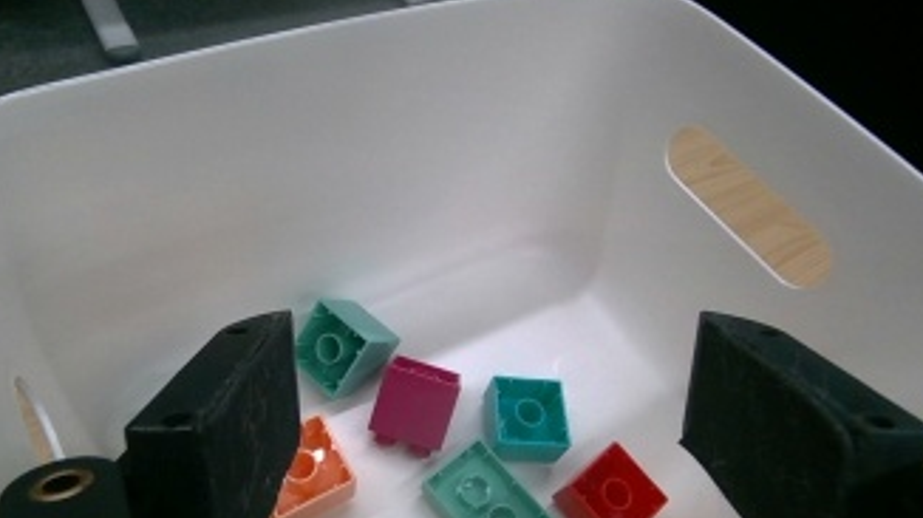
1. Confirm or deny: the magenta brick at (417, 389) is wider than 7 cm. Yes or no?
no
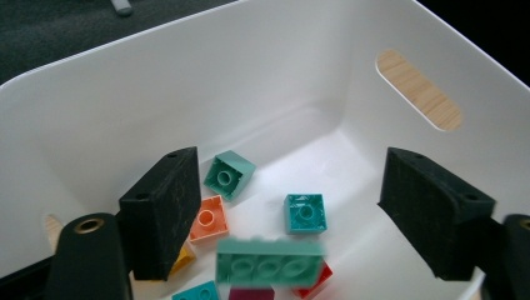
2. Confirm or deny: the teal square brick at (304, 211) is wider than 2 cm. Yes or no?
yes
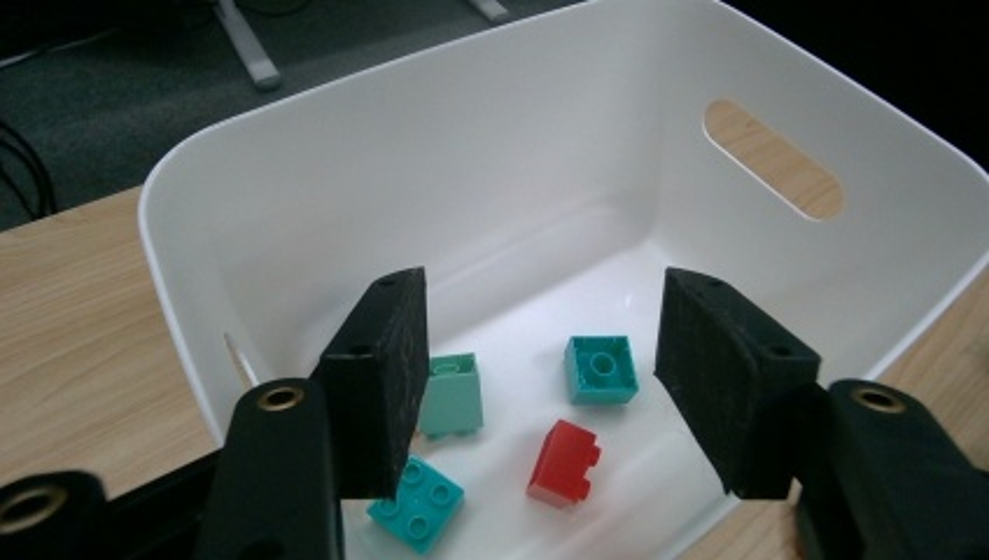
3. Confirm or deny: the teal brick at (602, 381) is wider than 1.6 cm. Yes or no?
yes
